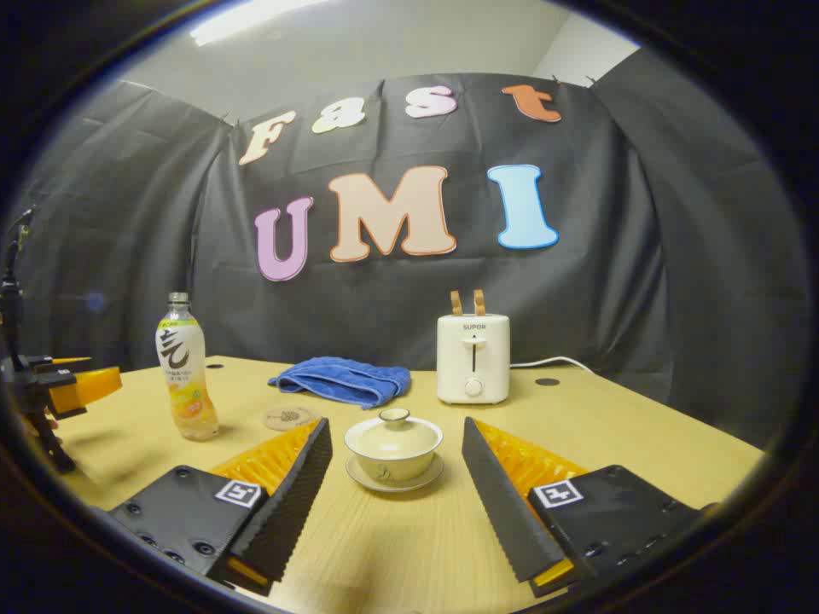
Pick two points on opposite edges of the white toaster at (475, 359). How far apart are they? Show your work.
Actual span ≈ 12.9 cm
Opposite edges: (437, 359), (509, 359)
Span in the image = 509 - 437 = 72 px
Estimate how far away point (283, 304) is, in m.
0.850
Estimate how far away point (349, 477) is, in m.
0.237
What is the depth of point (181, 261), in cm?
87.3
